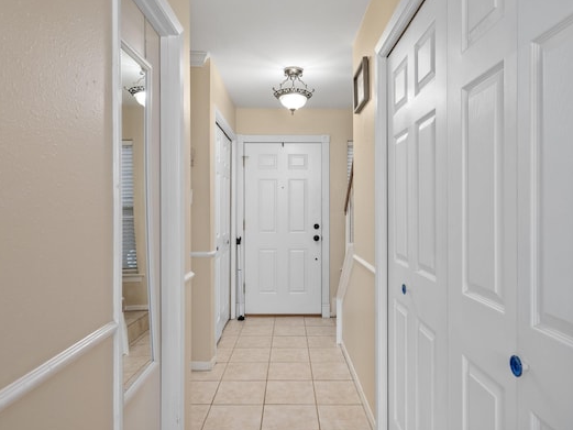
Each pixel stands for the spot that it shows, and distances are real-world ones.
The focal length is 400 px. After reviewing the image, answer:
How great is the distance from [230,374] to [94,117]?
8.31 ft

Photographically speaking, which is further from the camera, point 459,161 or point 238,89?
point 238,89

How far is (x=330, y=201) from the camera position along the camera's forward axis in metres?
4.81

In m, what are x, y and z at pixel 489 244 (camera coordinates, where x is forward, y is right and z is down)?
(1.03, 0.53, 0.08)

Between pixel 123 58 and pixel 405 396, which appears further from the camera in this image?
pixel 405 396

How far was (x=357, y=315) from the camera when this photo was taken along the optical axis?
109 inches

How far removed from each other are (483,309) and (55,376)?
1.05 m

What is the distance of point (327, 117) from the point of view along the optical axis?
4.80m

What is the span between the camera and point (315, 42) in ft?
9.70

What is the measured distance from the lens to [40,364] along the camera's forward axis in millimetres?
843

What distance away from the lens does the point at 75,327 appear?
0.98 metres

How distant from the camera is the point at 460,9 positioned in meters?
1.19

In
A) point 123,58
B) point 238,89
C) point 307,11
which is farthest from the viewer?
point 238,89

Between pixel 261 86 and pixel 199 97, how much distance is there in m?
0.89

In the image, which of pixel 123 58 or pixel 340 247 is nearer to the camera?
pixel 123 58

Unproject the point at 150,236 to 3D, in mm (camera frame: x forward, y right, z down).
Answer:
(1690, -568, 92)

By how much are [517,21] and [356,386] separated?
2.52 m

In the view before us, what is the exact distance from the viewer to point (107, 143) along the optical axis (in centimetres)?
113

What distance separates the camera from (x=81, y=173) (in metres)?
1.00

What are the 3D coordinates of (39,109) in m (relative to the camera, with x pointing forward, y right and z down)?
(0.84, -0.51, -0.22)

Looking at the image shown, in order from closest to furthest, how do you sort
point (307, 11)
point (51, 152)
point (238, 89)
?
point (51, 152) < point (307, 11) < point (238, 89)

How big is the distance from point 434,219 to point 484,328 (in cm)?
47

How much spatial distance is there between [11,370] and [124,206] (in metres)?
0.79
